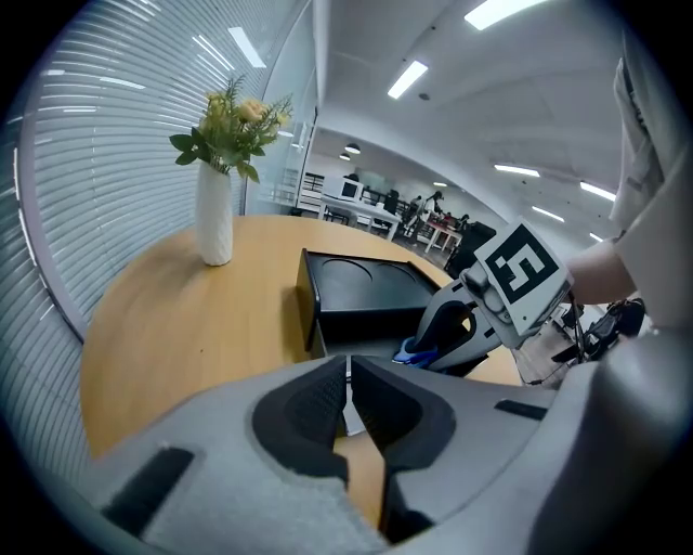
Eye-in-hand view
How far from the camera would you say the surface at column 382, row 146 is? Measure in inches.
Around 134.3 in.

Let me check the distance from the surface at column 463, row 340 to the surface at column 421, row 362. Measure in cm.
~6.3 cm

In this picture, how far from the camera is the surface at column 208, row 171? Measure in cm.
It's roughly 19.4 cm from the lens.

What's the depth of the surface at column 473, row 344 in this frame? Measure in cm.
About 14.5 cm.

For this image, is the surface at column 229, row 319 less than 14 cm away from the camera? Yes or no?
No

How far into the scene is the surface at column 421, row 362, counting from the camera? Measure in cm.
Close to 19.0 cm.

